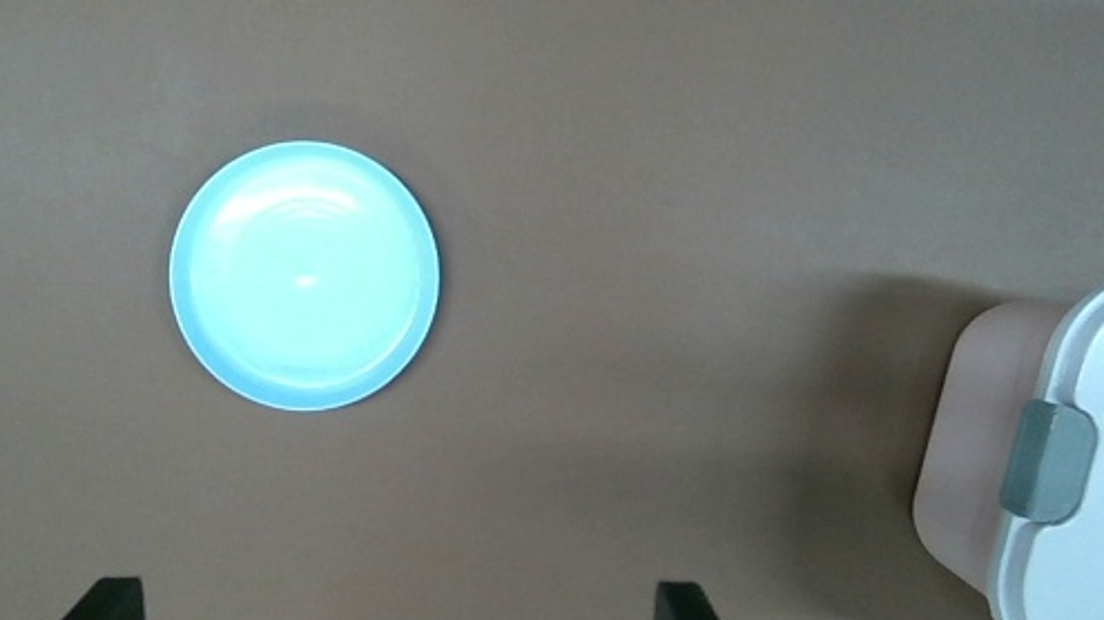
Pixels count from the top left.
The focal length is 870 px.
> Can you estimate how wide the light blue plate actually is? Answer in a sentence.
I'd say 18 centimeters.
